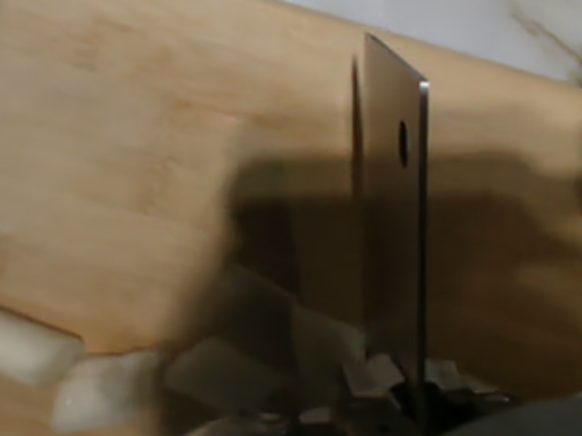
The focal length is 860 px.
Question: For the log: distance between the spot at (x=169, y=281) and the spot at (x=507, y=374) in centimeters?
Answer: I'd say 11.8 centimeters.

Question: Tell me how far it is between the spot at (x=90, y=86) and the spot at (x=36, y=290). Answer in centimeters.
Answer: Somewhere around 7.1 centimeters.

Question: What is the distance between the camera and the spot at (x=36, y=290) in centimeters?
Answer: 28.3 centimeters from the camera.

